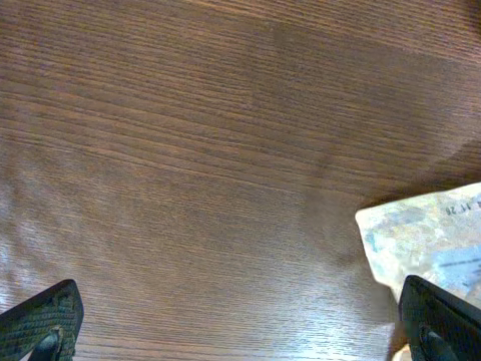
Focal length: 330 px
- Sideways, where's the labelled food packet at (470, 236) compared to the fingertips, in centimeters? Reply in plain English.
- 16.9 cm right or so.
- How much does the wrist need to advance for the fingertips to be even with the labelled food packet at (470, 236), in centimeters? Reply in plain English.
- About 12.7 cm along the axis.
